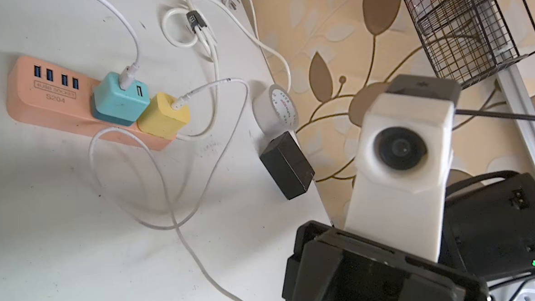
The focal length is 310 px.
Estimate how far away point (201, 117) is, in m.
0.48
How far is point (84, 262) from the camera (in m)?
0.29
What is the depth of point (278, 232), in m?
0.54
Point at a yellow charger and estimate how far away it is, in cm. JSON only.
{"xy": [162, 119], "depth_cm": 33.5}
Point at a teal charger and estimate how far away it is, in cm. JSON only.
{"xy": [120, 106], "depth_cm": 30.0}
